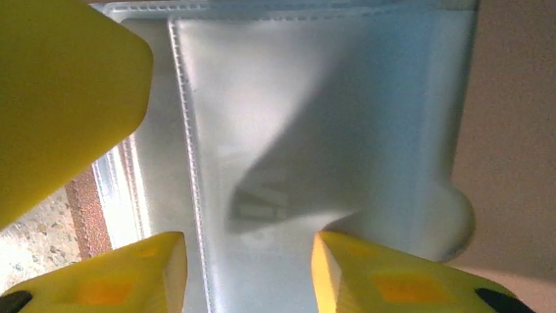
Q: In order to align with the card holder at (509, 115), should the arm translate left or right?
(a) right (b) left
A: a
